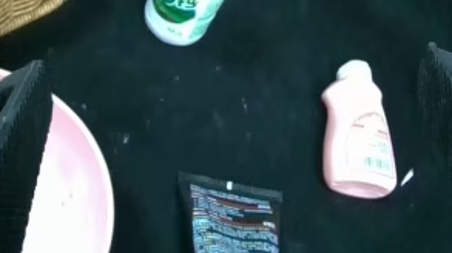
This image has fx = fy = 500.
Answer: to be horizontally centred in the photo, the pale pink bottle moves left.
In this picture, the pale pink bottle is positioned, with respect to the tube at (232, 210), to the right.
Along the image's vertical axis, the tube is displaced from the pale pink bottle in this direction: down.
